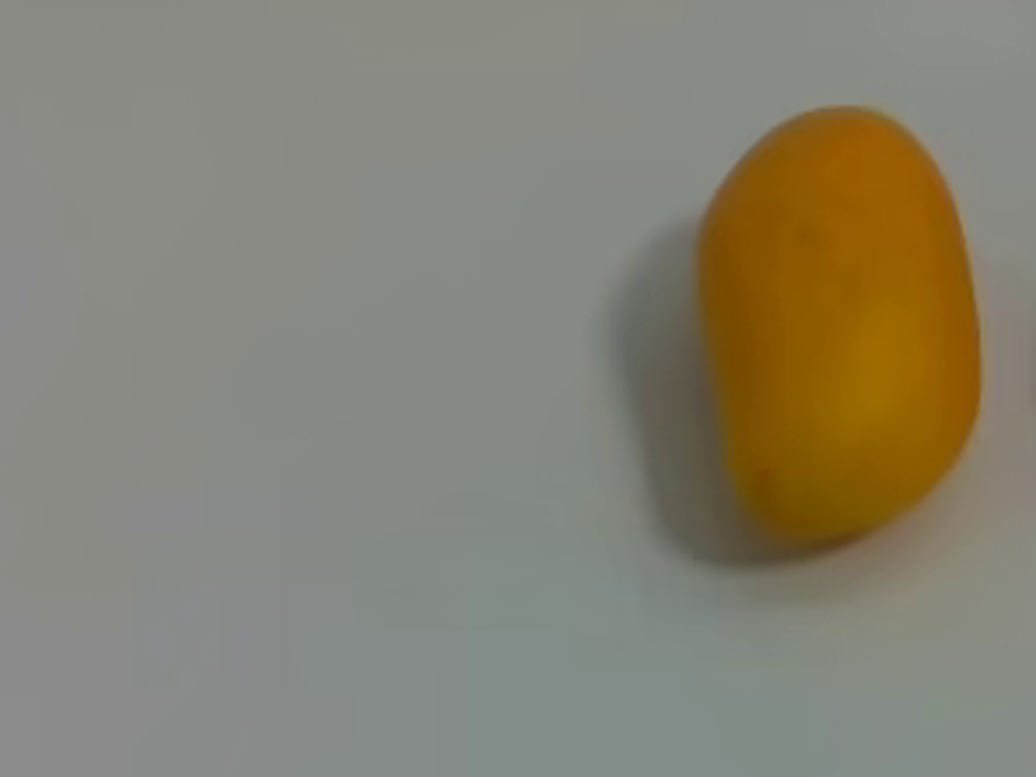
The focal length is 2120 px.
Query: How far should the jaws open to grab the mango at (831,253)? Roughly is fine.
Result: Approximately 5 centimetres
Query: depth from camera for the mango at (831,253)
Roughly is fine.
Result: Approximately 40 centimetres
